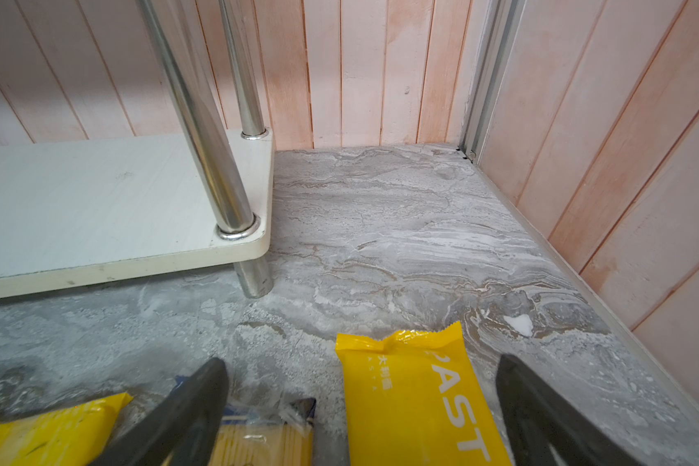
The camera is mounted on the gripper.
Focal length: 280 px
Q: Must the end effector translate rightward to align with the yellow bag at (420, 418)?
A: yes
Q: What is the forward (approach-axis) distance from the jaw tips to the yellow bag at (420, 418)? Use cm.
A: 2.3 centimeters
